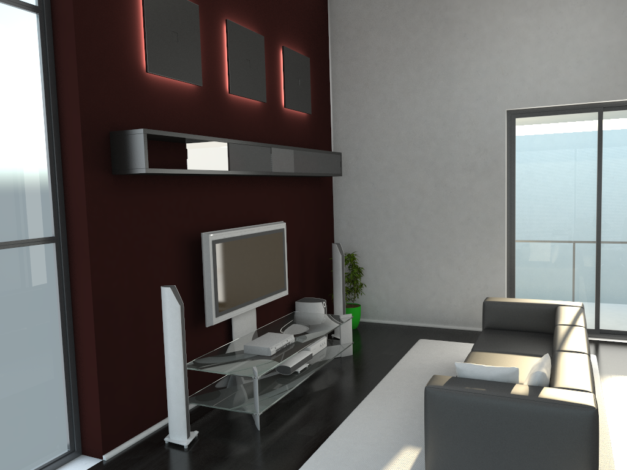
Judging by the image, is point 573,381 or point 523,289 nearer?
point 573,381

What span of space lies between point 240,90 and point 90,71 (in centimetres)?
180

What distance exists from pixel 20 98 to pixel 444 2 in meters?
5.10

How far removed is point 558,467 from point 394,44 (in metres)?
5.45

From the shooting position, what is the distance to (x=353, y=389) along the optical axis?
4.95 m

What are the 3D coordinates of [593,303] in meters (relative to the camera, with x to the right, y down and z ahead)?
(3.25, 0.80, 6.32)

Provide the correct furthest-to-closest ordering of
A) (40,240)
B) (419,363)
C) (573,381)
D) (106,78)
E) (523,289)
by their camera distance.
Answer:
1. (523,289)
2. (419,363)
3. (106,78)
4. (40,240)
5. (573,381)

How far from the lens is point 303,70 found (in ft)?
21.2

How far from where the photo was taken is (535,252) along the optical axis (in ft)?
21.4

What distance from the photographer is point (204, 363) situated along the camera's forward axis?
14.7ft

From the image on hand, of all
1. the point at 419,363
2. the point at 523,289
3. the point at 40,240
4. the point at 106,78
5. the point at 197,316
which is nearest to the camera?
the point at 40,240

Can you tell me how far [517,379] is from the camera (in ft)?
10.6

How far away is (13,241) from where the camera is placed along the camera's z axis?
11.1 feet

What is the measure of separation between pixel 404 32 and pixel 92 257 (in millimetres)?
4938

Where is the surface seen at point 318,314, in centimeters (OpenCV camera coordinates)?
(5, 89, 607)

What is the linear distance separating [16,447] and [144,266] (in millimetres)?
1438

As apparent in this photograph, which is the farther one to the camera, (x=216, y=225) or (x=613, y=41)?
(x=613, y=41)

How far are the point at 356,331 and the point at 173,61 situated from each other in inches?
159

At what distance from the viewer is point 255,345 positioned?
4694 millimetres

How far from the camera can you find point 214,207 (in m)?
4.96

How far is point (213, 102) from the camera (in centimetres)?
492

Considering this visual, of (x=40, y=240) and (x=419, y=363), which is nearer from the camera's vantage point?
(x=40, y=240)

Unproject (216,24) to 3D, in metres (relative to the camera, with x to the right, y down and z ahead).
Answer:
(-0.89, -1.92, 4.95)
